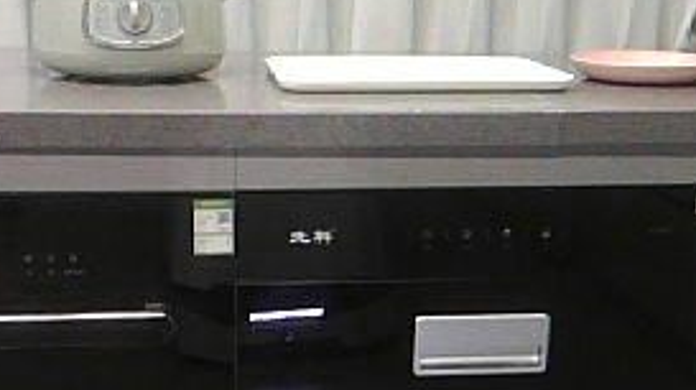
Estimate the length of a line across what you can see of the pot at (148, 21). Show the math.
True span ≈ 23.6 cm
Edge pixels: (31, 21), (223, 21)
Apparent span = 223 - 31 = 192 px
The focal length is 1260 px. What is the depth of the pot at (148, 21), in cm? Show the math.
Depth = focal length · true span / apparent span = 1260 · 23.6 / 192 = 154.9 cm
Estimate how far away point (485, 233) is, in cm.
146.3
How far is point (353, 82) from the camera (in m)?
1.525
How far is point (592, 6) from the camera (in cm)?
204.8
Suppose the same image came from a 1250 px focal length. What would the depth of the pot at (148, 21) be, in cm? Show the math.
Depth = focal length · true span / apparent span = 1250 · 23.6 / 192 = 153.6 cm
